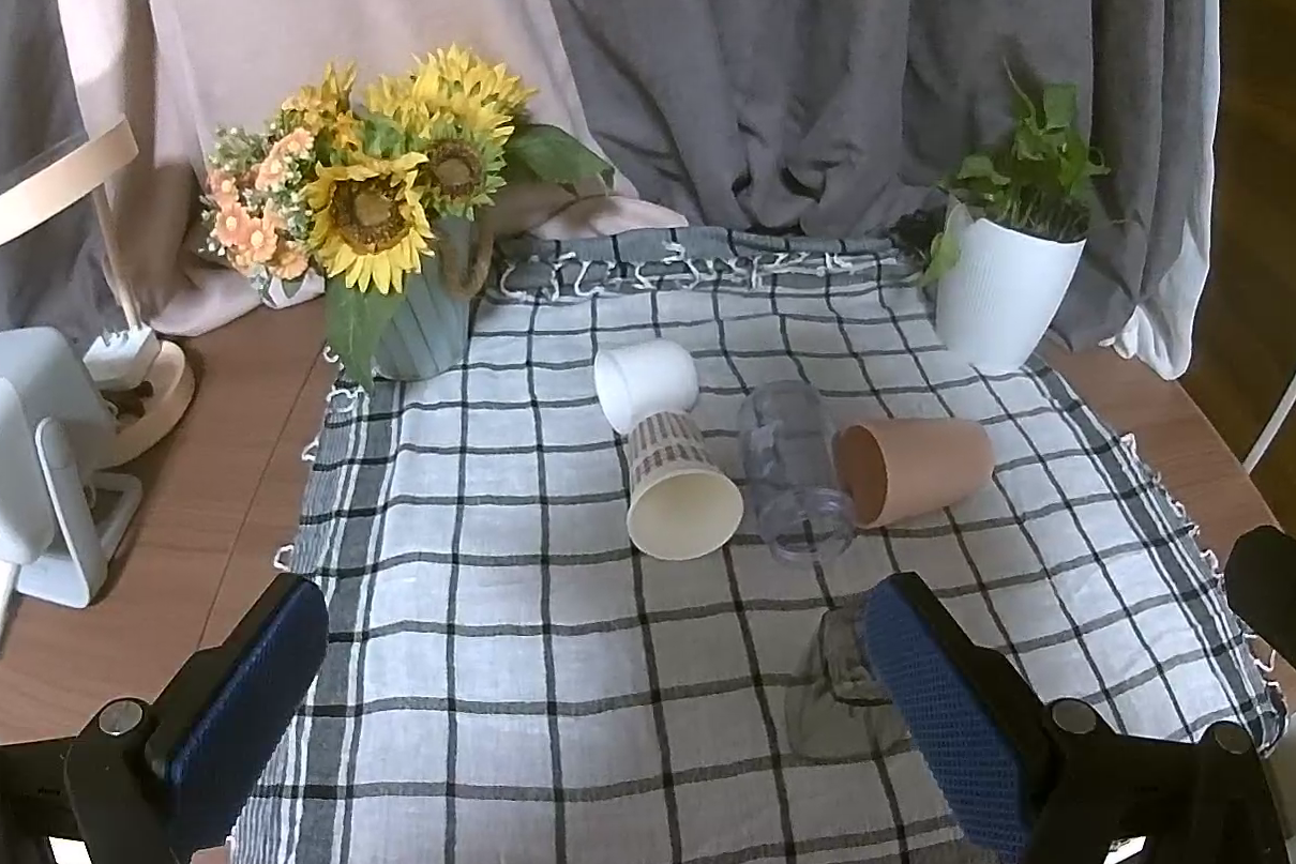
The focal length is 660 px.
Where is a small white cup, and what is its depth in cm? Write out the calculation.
Location: (647, 385)
Endpoints: (597, 396), (697, 375)
Size in the image = sqrt((697 - 597)^2 + (396 - 375)^2) = 102 px
True size: about 8.0 cm
Distance from the camera = focal length * true size / size in the image = 660 * 8.0 / 102 = 51.8 cm
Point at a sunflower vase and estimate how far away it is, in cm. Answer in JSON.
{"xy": [401, 266], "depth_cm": 41.1}
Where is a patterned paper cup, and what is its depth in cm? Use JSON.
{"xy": [679, 487], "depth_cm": 38.9}
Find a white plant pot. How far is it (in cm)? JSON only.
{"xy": [1006, 292], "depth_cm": 49.3}
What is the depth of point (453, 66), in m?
0.47
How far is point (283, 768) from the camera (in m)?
0.31
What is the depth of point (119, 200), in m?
0.57
